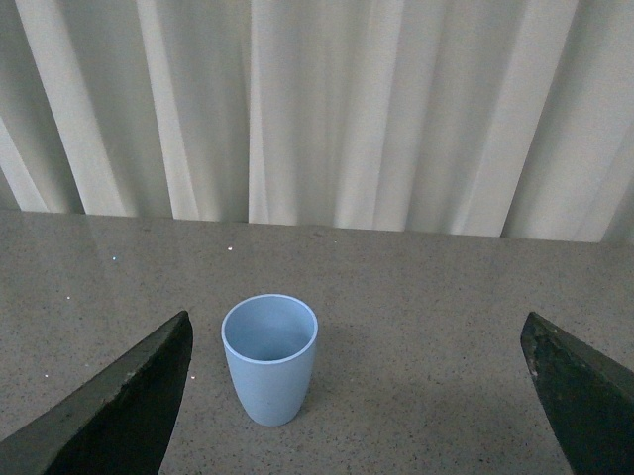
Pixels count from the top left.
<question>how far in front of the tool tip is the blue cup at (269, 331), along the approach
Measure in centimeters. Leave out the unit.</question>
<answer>21.3</answer>
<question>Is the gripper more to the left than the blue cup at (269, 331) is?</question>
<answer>No.</answer>
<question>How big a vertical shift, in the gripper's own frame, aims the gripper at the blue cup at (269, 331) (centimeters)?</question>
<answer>down by 19.7</answer>
